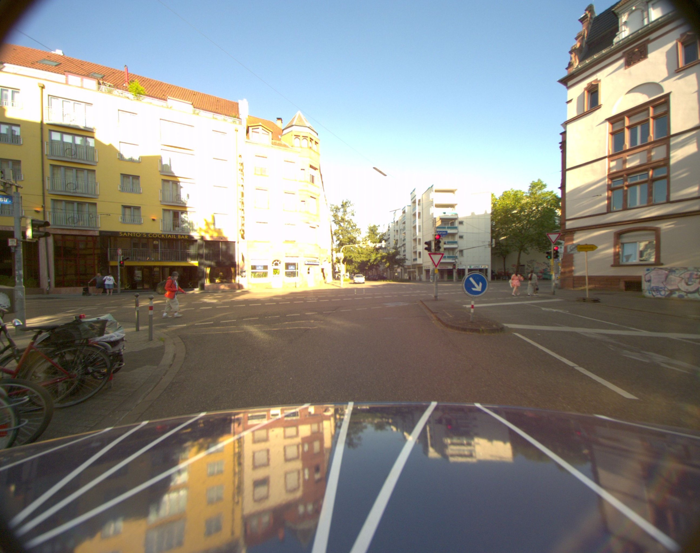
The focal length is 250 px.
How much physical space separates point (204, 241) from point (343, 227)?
3959cm

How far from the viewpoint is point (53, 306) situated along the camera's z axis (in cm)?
1291

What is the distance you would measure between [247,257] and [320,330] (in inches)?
839

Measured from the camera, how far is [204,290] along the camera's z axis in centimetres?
2395

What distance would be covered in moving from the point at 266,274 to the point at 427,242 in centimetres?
3368

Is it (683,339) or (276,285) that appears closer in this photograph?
(683,339)

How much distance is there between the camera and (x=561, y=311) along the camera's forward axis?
10.4 m

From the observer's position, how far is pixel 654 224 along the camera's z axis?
15720 millimetres

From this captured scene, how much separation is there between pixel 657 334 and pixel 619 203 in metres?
22.2

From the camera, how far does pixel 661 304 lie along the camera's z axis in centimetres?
1166

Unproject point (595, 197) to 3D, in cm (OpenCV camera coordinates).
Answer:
(1793, -601, 1803)

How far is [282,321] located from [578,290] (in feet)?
74.9

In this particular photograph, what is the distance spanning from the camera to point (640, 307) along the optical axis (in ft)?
36.1

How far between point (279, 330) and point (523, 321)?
25.3ft

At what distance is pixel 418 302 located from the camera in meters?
13.0

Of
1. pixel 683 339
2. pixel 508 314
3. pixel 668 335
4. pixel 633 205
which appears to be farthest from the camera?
pixel 633 205

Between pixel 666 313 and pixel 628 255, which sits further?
pixel 628 255

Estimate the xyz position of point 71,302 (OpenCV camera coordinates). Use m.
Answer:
(-17.77, 1.45, 15.60)

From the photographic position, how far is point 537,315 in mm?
9069

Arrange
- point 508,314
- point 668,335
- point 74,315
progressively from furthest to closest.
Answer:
1. point 74,315
2. point 508,314
3. point 668,335

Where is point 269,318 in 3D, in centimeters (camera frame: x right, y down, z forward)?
(-299, 145, 900)

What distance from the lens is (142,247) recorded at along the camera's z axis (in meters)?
22.3

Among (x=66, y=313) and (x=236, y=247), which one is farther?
(x=236, y=247)
